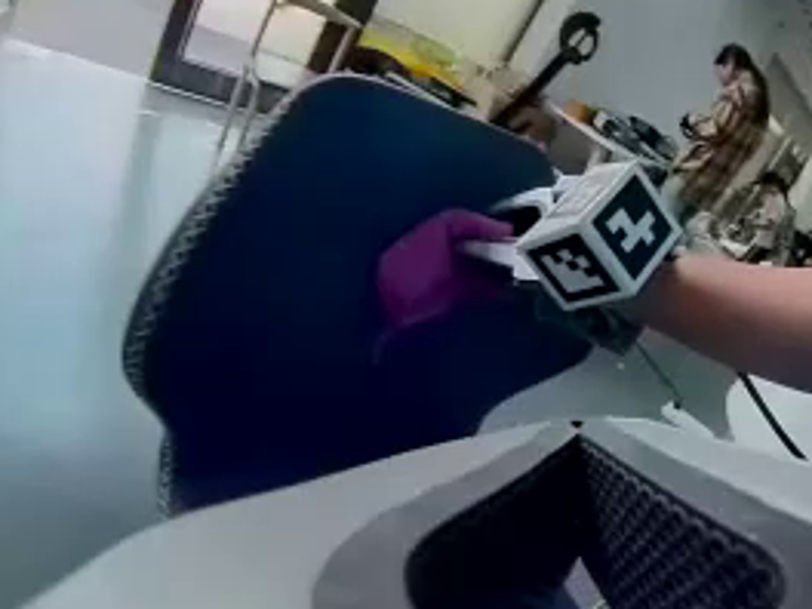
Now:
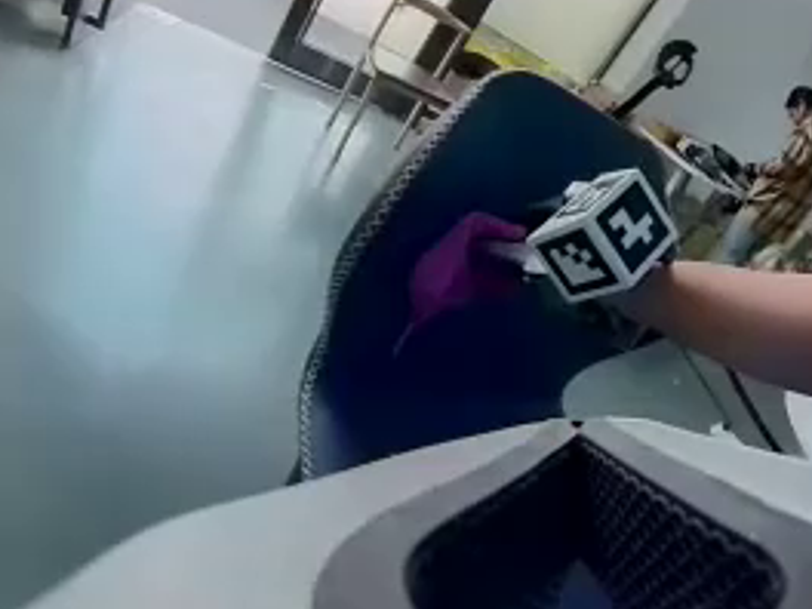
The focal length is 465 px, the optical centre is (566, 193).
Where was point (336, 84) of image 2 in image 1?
[223, 99]
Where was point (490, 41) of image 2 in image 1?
[387, 34]
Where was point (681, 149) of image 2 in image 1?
[598, 125]
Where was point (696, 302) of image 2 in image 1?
moved
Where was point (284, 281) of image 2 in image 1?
hidden
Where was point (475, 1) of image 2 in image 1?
out of view
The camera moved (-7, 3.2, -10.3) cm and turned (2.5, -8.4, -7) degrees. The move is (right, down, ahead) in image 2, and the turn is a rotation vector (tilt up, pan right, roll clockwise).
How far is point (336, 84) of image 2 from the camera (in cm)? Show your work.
Same point in image 1: (223, 99)
Lens distortion: too large to triangulate
Depth: about 230.8 cm
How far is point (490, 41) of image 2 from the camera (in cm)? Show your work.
Same point in image 1: (387, 34)
Lens distortion: too large to triangulate
Depth: about 259.2 cm
